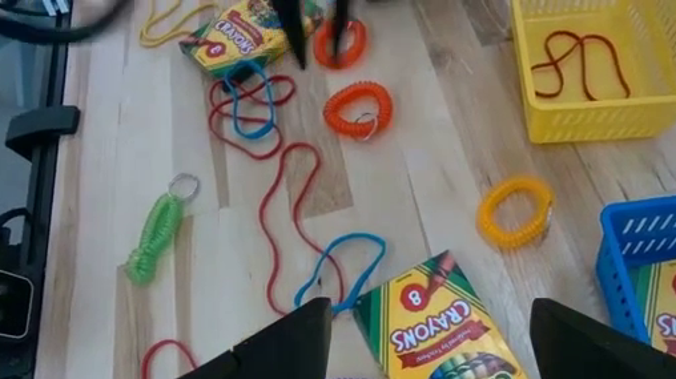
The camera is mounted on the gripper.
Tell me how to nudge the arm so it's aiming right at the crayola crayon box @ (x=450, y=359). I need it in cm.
2.5 right and 9.7 down
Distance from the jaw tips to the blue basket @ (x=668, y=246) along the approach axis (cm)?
14.4
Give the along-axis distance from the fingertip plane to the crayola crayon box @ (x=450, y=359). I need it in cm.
11.6
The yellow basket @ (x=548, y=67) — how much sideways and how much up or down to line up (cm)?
11.5 right and 6.5 up
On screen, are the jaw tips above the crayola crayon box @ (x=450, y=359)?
yes
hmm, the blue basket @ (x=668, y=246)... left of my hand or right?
right
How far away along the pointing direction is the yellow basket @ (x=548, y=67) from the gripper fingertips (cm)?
27.0
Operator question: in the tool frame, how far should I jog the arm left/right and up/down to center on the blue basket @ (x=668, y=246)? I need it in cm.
15.6 right and 3.7 down
